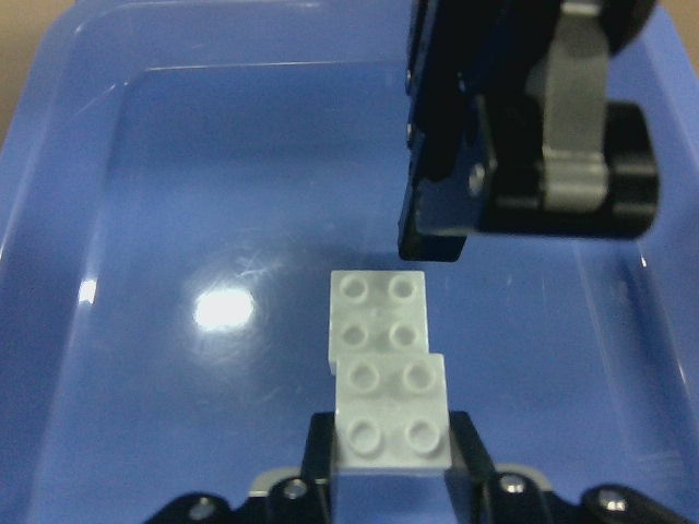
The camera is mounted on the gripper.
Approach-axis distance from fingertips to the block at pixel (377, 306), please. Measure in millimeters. approx. 10 mm
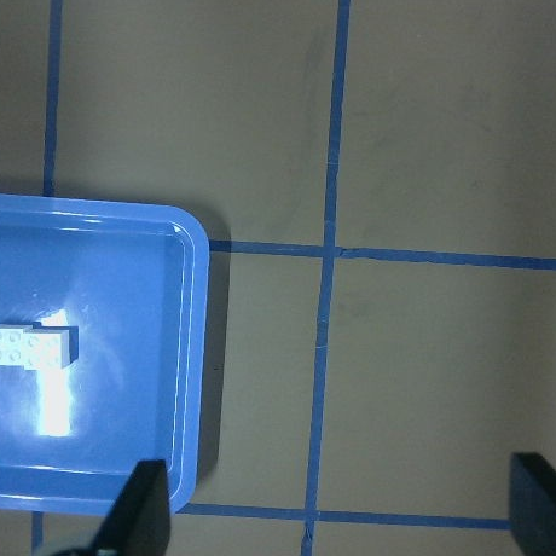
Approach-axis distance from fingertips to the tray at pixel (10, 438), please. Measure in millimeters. approx. 329 mm
